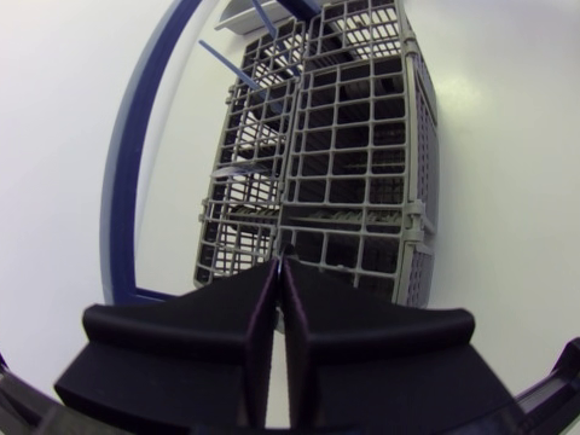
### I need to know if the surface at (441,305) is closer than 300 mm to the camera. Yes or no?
yes

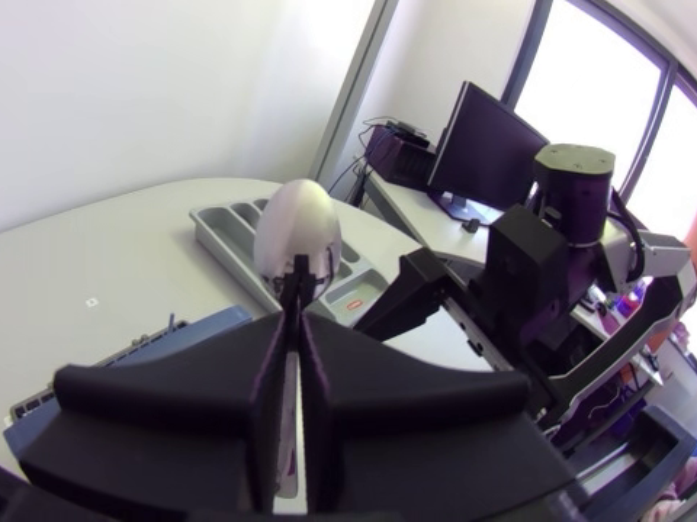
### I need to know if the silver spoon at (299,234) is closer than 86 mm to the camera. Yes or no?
no

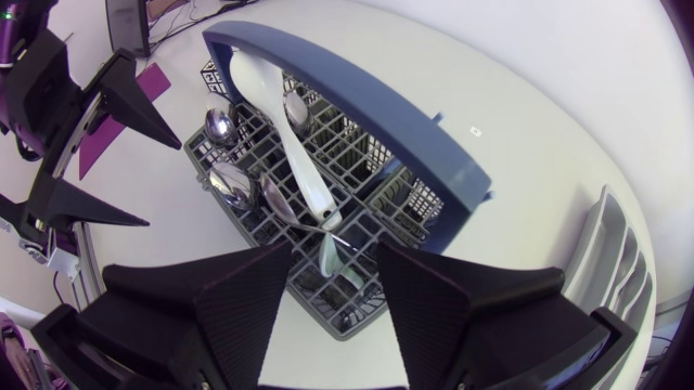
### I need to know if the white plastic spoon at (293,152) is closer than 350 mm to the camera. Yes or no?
yes

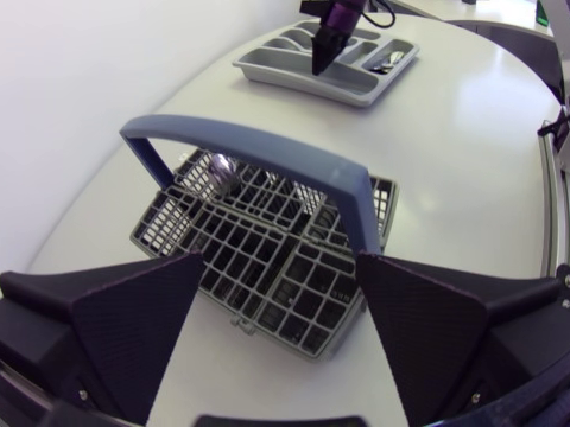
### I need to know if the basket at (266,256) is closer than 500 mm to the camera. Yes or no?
yes

